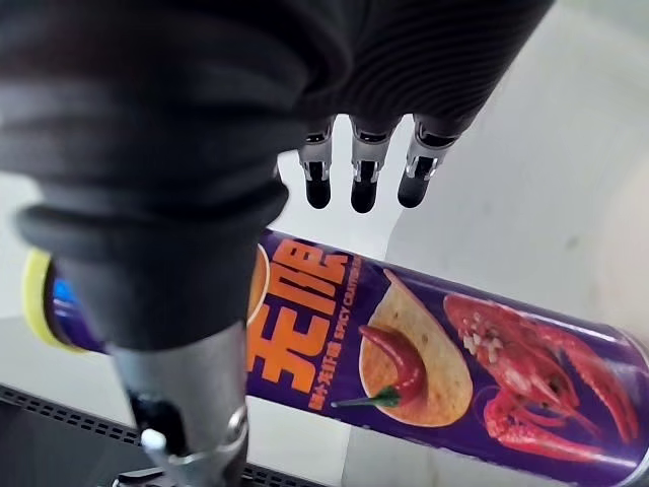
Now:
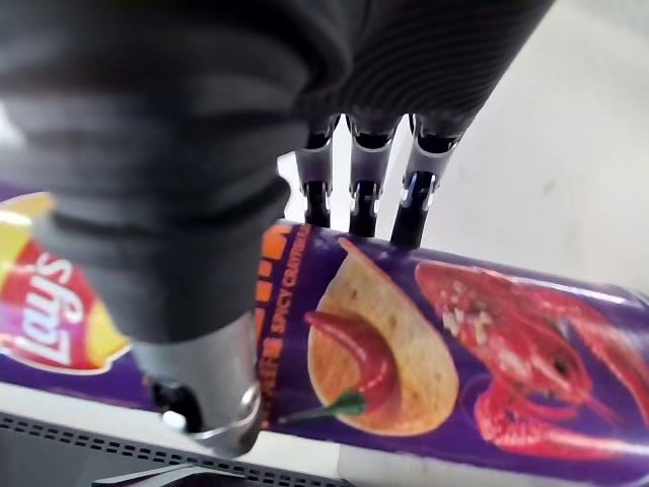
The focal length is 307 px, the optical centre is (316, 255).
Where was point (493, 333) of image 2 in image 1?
[502, 355]
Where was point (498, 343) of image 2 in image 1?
[506, 363]
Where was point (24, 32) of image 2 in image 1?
on the gripper
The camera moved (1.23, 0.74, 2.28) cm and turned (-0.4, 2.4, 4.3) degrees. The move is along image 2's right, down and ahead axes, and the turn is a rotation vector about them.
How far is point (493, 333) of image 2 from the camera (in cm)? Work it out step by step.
Match in image 1: (502, 355)
Lens distortion: small
With the camera's turn undone = (502, 355) rotated by (0.4, -2.4, -4.3) degrees = (491, 337)
Shift in y = 337 − 333 = 4 px, too small to triangulate
Depth by eye ≈ 9.5 cm
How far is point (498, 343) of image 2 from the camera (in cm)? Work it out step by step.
Match in image 1: (506, 363)
Lens distortion: small
With the camera's turn undone = (506, 363) rotated by (0.4, -2.4, -4.3) degrees = (495, 344)
Shift in x = 495 − 498 = -3 px, too small to triangulate
Depth by eye ≈ 9.5 cm
